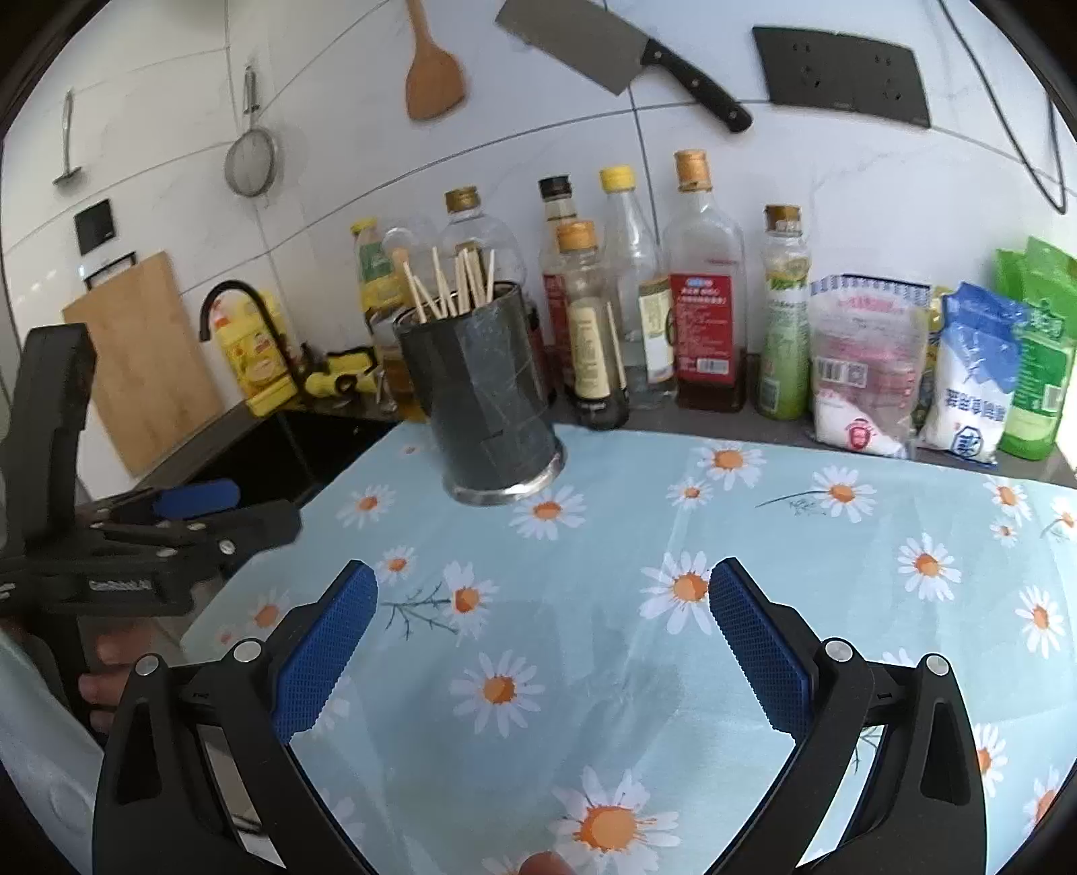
the dark cylindrical utensil holder at x=476, y=377 distance from lens (mm):
295
the dark cylindrical utensil holder at x=476, y=377 breadth (mm):
97
